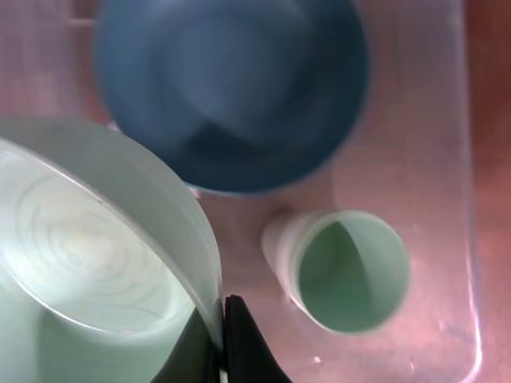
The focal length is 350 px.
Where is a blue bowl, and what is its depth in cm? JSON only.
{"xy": [234, 75], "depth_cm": 29.7}
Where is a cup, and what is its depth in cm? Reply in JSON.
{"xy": [335, 254], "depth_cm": 28.9}
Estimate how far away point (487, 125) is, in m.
0.370
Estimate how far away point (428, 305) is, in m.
0.366
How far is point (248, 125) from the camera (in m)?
0.301
